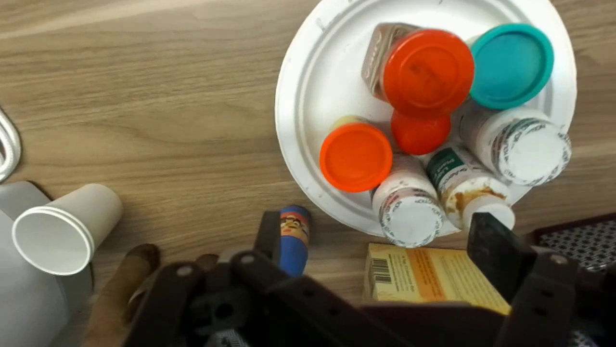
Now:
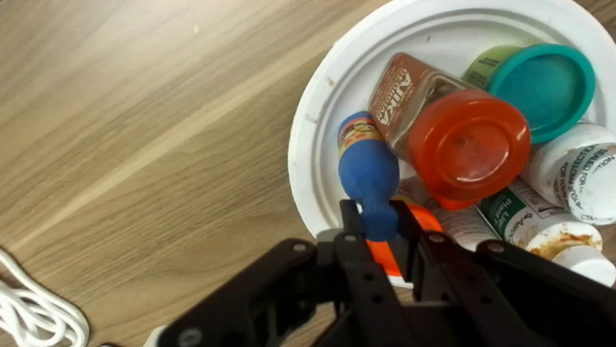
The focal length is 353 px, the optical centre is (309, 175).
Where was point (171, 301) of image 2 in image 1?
[116, 160]
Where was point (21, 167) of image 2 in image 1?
out of view
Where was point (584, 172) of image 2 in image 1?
[520, 131]
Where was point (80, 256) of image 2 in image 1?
[45, 78]
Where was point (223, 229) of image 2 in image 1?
[197, 106]
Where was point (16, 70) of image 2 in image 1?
out of view
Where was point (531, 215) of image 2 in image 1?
[466, 169]
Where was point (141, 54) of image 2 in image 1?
out of view
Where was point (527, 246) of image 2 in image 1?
[454, 190]
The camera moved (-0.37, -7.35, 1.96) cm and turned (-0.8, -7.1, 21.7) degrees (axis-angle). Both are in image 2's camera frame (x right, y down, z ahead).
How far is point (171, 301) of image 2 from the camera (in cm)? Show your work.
Match in image 1: (116, 160)
Lens distortion: small
Corrected for the turn = (116, 160) rotated by (0.8, 7.1, -21.7) degrees = (175, 217)
Disparity in y = 217 - 301 = -84 px
Pixels from centre = 217 - 175 = 42 px
Depth = (focal length * move down - pixels from centre * move ahead) / disparity = (353 * (-7.35) - 42 * 1.96) / (-84) = (-2594.55 - 82.32) / (-84) = -2676.87 / (-84) = 31.9 cm
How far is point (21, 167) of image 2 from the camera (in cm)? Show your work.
Match in image 1: out of view, so can't triangulate
Depth: about 26.5 cm
